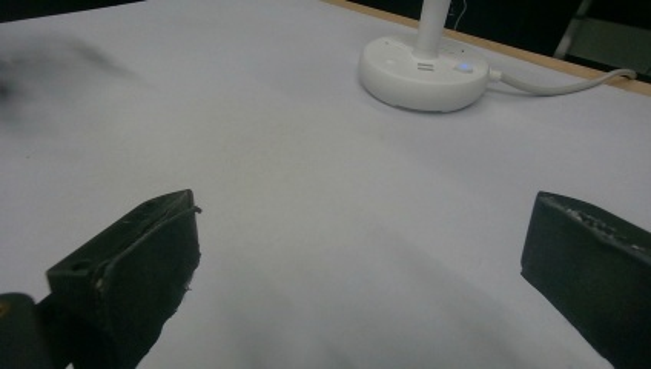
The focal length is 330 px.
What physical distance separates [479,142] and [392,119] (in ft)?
0.23

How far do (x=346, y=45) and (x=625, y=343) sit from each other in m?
0.39

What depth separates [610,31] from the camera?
1393 millimetres

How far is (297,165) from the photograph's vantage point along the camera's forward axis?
231 mm

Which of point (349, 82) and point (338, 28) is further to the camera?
point (338, 28)

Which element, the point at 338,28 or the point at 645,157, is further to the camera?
the point at 338,28

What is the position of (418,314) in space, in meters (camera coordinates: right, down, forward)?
(0.043, 0.060, 0.154)

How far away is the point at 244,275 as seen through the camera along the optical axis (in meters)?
0.17

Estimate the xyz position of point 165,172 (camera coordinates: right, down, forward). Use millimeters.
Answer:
(-106, -7, 220)

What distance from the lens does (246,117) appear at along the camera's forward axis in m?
0.27

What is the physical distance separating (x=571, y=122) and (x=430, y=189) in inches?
6.74

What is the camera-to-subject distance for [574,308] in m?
0.07

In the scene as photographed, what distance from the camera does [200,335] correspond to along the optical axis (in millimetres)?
144

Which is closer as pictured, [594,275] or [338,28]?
[594,275]

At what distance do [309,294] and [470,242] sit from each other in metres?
0.10

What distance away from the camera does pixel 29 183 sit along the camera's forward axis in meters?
0.21

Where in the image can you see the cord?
(558, 91)

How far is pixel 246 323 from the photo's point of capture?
14.8 cm
